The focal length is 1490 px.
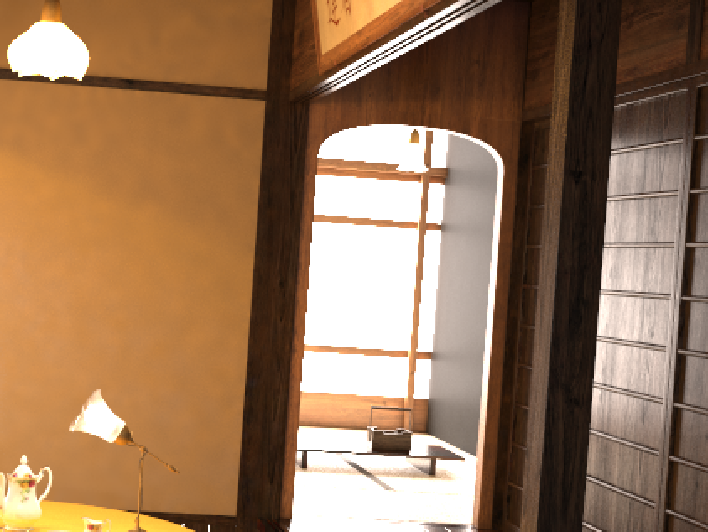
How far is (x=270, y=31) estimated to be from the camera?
281 inches

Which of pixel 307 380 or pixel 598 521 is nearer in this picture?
pixel 598 521

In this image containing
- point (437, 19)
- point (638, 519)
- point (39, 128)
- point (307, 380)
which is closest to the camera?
point (437, 19)

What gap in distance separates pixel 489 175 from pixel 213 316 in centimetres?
393

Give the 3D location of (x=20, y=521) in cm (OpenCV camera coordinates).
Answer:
(-112, 86, 491)

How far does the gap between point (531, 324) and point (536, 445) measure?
387cm

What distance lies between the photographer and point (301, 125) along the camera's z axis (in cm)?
717

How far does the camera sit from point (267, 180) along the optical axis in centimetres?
714

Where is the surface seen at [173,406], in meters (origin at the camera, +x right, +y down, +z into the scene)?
(-0.86, 0.67, 7.06)

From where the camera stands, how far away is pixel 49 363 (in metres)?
6.94

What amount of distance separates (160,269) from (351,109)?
1203mm

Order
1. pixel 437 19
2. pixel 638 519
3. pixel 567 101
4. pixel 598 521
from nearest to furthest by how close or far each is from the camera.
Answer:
pixel 567 101 < pixel 437 19 < pixel 638 519 < pixel 598 521

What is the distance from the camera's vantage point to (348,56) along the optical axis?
571 cm

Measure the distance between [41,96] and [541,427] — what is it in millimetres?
4178

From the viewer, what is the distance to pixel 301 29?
6.96 meters

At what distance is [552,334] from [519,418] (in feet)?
13.2

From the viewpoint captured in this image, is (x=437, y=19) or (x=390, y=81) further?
(x=390, y=81)

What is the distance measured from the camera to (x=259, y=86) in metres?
7.13

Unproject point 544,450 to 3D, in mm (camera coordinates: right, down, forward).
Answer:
(416, 408, 3350)

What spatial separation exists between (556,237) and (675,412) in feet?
7.64

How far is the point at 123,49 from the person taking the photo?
22.9ft

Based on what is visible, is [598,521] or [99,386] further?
[99,386]

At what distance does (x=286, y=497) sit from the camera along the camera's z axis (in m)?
7.18
